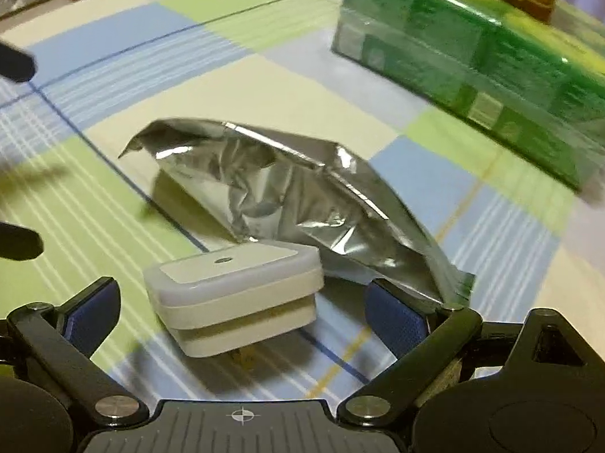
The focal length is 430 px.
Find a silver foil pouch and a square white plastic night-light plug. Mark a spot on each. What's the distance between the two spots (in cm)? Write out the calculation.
Silver foil pouch: pixel (266, 184), depth ≈ 19.7 cm
Square white plastic night-light plug: pixel (250, 292), depth ≈ 13.1 cm
Offset across the image ≈ 3.5 cm
Depth offset = 19.7 - 13.1 = 6.6 cm
Total distance = sqrt(offset across the image^2 + depth offset^2) = sqrt(3.5^2 + 6.6^2) = 7.5 cm
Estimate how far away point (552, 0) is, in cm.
26.0
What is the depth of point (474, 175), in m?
0.275
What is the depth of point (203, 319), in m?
0.124
